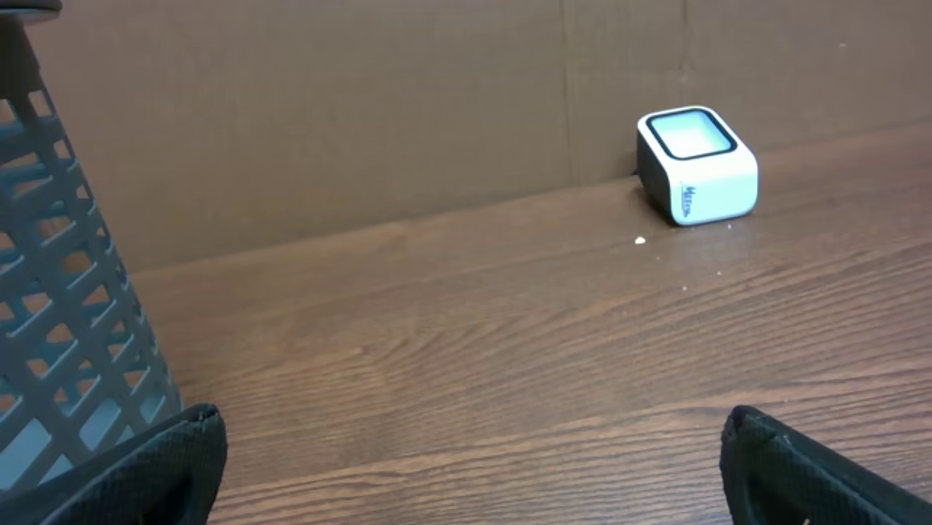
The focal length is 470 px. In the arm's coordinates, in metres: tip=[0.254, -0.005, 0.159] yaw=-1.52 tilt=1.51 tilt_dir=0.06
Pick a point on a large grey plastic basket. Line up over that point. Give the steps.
Large grey plastic basket: at (89, 391)
Spot straight below the gripper: below the image
Offset right in the image ~ -0.195 m
Offset up in the image ~ 0.101 m
Image right, in the arm's axes = (cos(yaw), sin(yaw)) = (cos(-1.52), sin(-1.52)) = (0.051, -0.999)
Image up, in the arm's axes = (-sin(yaw), cos(yaw)) = (0.999, 0.051)
Move = offset right * image right + offset up * image up = -0.195 * (0.051, -0.999) + 0.101 * (0.999, 0.051) = (0.091, 0.200) m
Goal = tip + move = (0.254, -0.005) + (0.091, 0.200) = (0.345, 0.195) m
Length of the move = sqrt(0.091**2 + 0.200**2) = 0.220 m
Already lined up (within 0.02 m)? 0.220 >= 0.02, so no
